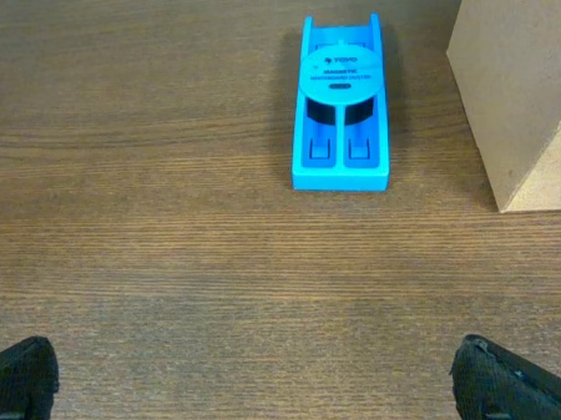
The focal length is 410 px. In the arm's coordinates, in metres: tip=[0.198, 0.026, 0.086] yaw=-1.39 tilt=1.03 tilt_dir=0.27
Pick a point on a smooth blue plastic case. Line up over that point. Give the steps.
Smooth blue plastic case: at (342, 153)
Where the gripper would land: (289, 408)
Error right in the image ≈ 0.035 m
Error up in the image ≈ 0.125 m
Image right, in the arm's axes = (cos(yaw), sin(yaw)) = (cos(-1.39), sin(-1.39)) = (0.180, -0.984)
Image up, in the arm's axes = (-sin(yaw), cos(yaw)) = (0.984, 0.180)
Move = error right × image right + error up × image up = 0.035 × (0.180, -0.984) + 0.125 × (0.984, 0.180) = (0.129, -0.012) m
New position = tip + move = (0.198, 0.026) + (0.129, -0.012) = (0.327, 0.014) m
Length of the move = √(0.129² + (-0.012)²) = 0.130 m
Lined up already (within 0.02 m)? 0.130 ≥ 0.02, so no
